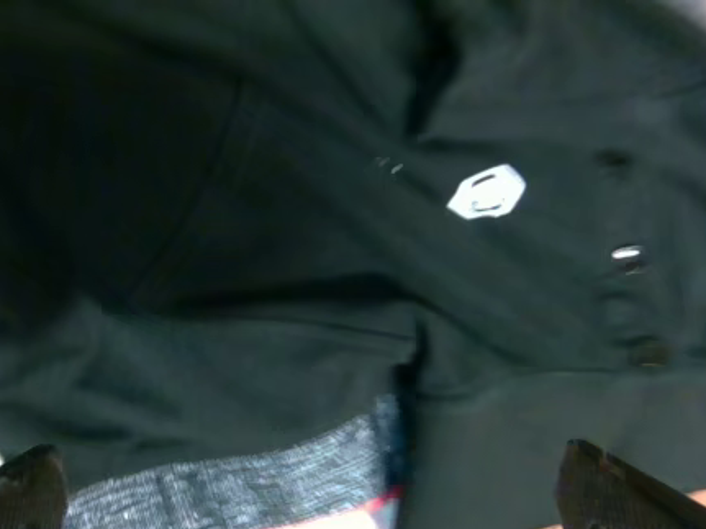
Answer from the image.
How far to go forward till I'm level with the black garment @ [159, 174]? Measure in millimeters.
94 mm
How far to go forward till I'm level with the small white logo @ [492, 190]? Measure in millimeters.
117 mm
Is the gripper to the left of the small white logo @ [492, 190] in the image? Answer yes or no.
yes
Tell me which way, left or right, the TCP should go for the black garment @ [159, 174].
left
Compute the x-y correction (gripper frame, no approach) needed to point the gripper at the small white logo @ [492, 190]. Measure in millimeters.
66 mm to the right; 25 mm up
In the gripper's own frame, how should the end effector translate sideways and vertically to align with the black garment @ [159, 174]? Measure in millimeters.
46 mm to the left; 36 mm up
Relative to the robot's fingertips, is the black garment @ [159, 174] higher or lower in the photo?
higher
